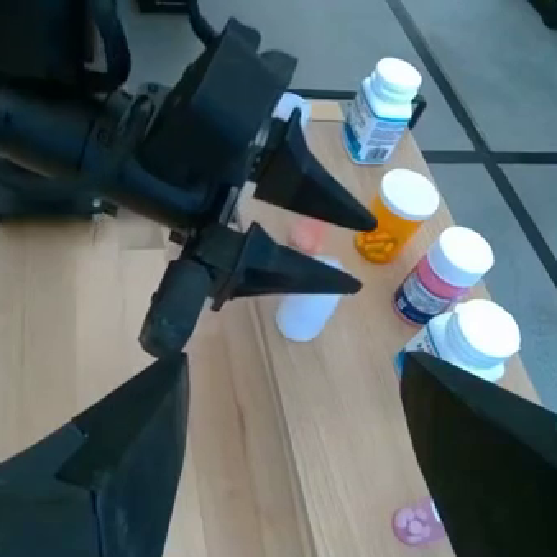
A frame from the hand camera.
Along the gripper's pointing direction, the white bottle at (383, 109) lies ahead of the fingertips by 0.37 meters.
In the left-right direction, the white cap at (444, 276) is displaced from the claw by 0.12 meters to the right.
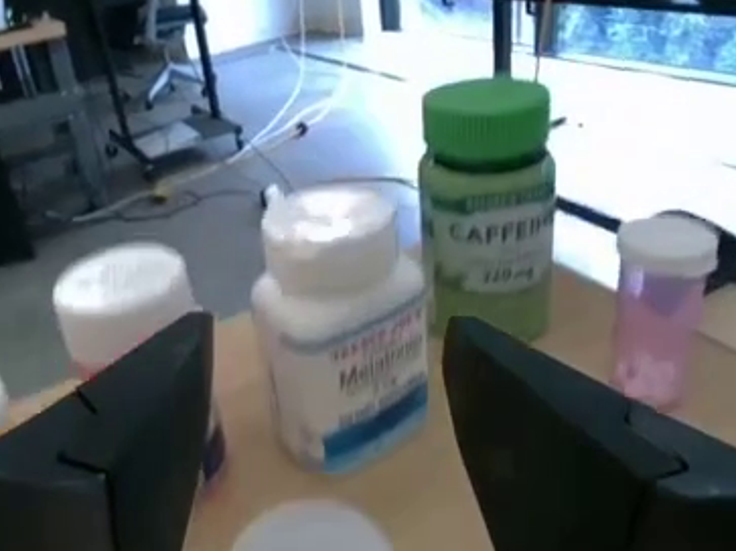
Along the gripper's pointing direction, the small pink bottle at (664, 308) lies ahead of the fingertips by 0.09 meters.
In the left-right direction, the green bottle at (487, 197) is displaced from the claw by 0.06 meters to the right.
